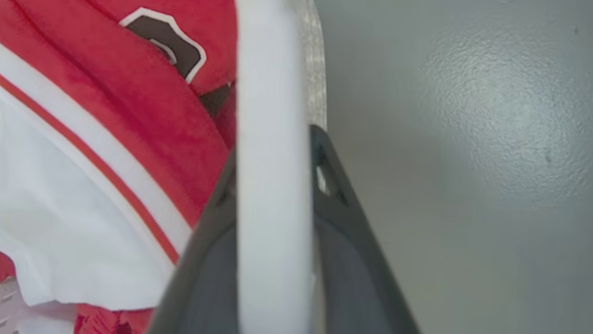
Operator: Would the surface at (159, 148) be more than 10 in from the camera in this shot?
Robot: no
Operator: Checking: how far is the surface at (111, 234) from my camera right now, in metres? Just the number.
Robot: 0.152
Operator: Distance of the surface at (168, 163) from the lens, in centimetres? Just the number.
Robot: 15.1
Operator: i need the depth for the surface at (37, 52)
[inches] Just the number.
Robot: 5.7
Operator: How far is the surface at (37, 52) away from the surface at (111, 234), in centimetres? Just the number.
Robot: 6.8
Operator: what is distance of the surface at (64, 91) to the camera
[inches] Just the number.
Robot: 5.7
